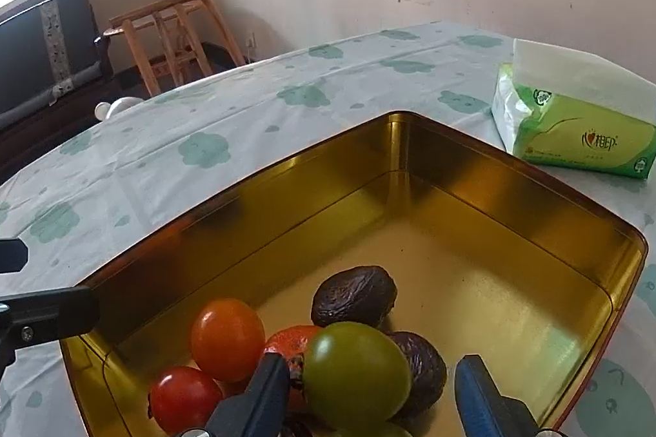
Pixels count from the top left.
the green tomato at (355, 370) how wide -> 0.032m.
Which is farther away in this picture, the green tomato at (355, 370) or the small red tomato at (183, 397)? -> The small red tomato.
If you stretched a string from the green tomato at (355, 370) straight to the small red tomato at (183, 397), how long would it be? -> 0.077m.
